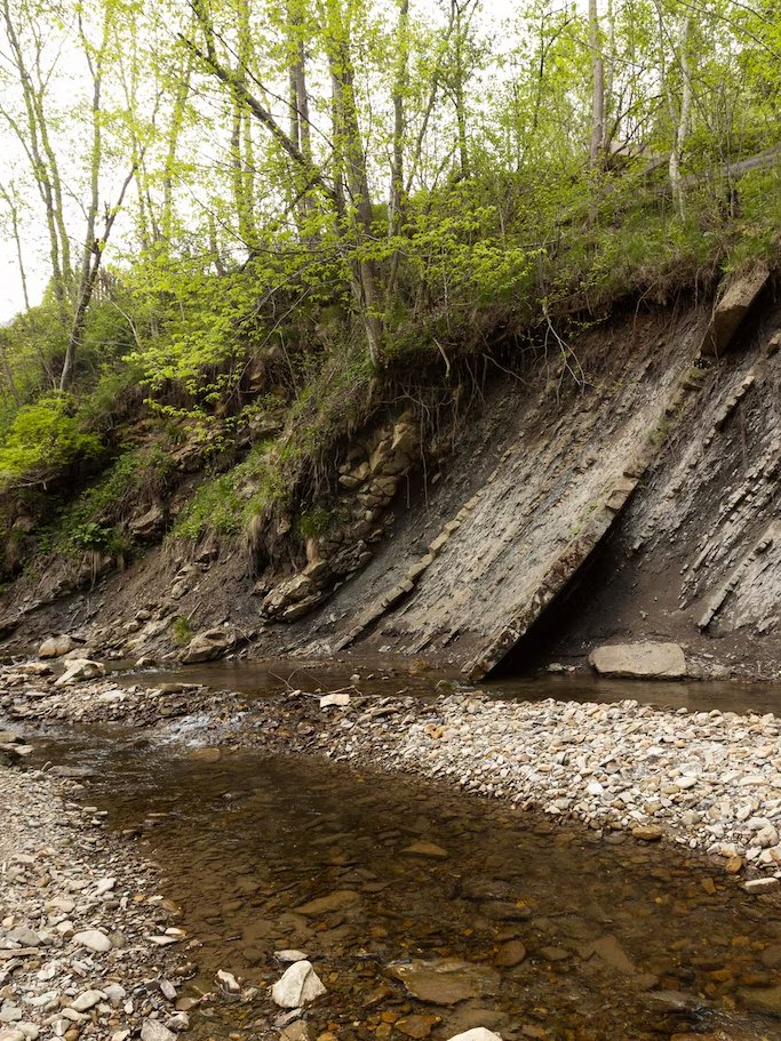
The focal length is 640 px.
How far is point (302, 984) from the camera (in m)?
3.33
